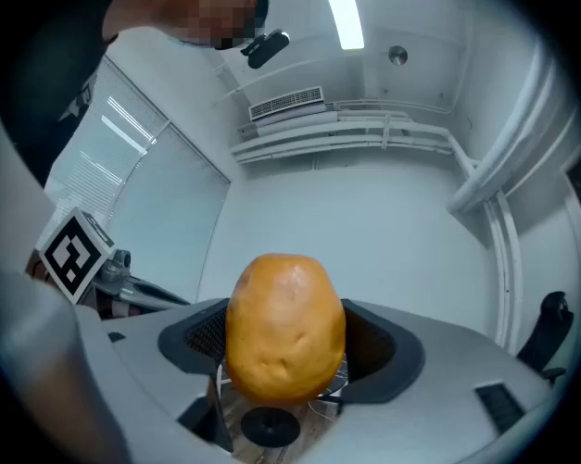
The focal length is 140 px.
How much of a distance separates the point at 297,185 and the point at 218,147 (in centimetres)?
120.0

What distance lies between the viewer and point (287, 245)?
1.54 m

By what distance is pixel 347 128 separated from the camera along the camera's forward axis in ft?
4.17

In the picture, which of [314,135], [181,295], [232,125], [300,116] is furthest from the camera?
[232,125]

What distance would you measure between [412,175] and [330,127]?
3.782 feet

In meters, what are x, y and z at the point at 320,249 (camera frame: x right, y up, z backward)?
(0.304, -0.181, -1.412)

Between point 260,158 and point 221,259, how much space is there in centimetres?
149.3

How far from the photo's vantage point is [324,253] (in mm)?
1380

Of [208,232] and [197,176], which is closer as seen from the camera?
[197,176]

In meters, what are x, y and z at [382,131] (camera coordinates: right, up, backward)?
(1.081, 1.186, -1.263)

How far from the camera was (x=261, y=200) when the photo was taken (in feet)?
6.31

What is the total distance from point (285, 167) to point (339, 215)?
115.1 centimetres

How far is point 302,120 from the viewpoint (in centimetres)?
135.4

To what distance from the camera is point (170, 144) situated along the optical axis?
39.79 inches

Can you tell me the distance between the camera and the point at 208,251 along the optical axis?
5.043 ft

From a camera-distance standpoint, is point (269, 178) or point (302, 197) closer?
point (302, 197)

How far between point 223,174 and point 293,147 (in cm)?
98.4

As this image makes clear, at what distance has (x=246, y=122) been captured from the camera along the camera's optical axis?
198.7 cm

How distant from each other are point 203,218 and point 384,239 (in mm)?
1976

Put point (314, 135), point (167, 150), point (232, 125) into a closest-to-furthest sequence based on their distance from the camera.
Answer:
point (167, 150) < point (314, 135) < point (232, 125)

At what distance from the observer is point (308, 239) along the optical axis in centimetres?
149.5

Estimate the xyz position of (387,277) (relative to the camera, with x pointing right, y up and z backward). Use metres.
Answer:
(0.891, -0.416, -1.104)
